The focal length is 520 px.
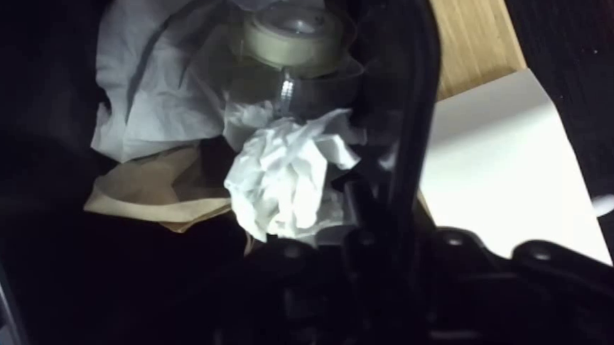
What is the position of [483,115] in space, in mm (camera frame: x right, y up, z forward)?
(96, 31, 286)

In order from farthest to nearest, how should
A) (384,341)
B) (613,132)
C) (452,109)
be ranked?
(613,132) > (452,109) > (384,341)

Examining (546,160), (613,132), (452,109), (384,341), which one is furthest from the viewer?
(613,132)

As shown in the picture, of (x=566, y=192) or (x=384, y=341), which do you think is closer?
(x=384, y=341)

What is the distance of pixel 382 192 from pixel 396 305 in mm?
56

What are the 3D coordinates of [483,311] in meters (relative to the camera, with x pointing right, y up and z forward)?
(0.033, -0.026, 0.099)

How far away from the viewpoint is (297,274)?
0.373 feet

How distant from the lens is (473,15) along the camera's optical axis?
31.2 cm

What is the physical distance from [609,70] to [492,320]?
1.129m

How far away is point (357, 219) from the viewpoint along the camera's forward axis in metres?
0.146

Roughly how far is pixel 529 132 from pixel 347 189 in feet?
0.501

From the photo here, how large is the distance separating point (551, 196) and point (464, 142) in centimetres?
5.6

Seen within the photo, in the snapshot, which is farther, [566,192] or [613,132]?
[613,132]

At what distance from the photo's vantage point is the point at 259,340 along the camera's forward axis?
0.104 meters

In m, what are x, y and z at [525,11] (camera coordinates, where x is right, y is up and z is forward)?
(0.425, 0.315, 1.022)

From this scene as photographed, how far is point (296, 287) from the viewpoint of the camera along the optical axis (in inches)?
4.50

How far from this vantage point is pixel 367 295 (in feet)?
0.326

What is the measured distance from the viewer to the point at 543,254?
12.2cm

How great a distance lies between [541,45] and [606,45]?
4.75 inches

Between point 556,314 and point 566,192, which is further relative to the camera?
point 566,192

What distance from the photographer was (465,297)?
0.107 m

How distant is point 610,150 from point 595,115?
0.084 m

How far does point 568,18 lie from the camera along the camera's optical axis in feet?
3.341
